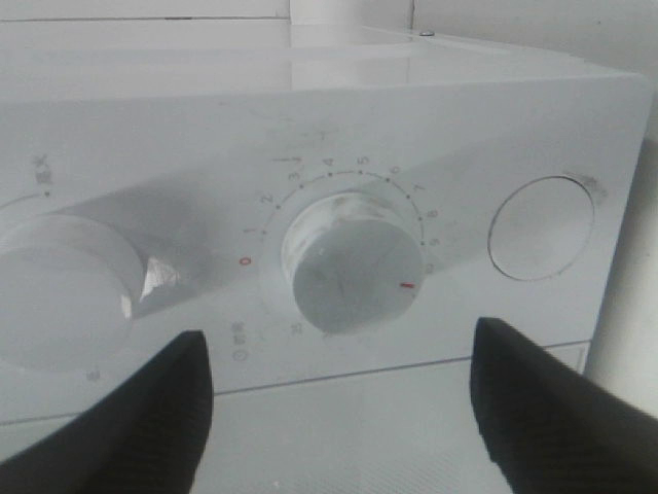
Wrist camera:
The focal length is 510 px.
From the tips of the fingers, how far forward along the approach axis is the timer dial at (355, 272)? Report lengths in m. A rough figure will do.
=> 0.02 m.
